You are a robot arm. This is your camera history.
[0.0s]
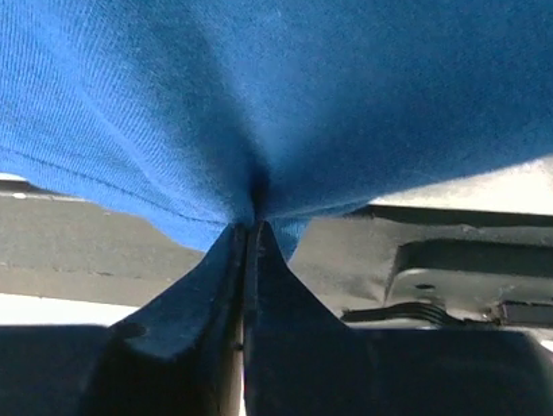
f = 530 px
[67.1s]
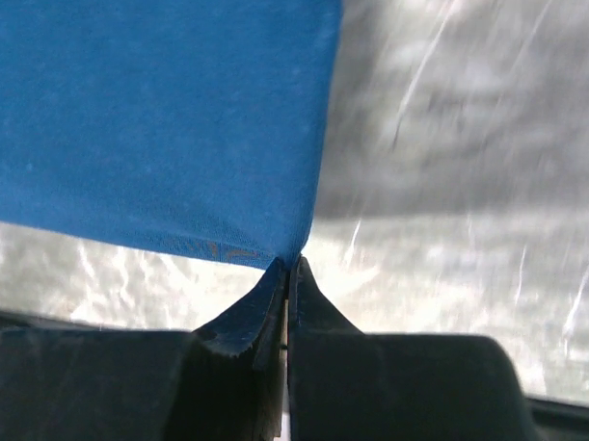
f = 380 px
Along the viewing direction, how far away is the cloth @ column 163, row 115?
128 mm
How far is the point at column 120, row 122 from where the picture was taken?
135 mm
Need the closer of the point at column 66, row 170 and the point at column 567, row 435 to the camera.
The point at column 66, row 170
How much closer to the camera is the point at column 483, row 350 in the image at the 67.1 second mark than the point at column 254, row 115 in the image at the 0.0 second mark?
75 mm
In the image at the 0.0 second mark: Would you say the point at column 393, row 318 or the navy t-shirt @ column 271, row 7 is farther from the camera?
The point at column 393, row 318
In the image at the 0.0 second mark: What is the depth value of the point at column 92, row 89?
100 mm
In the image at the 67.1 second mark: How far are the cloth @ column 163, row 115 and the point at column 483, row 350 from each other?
123 mm
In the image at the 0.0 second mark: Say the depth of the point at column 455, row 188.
130 mm
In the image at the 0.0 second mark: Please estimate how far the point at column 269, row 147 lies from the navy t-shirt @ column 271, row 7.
38 mm
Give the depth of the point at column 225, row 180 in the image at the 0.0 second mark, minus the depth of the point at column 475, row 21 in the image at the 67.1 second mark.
27 mm
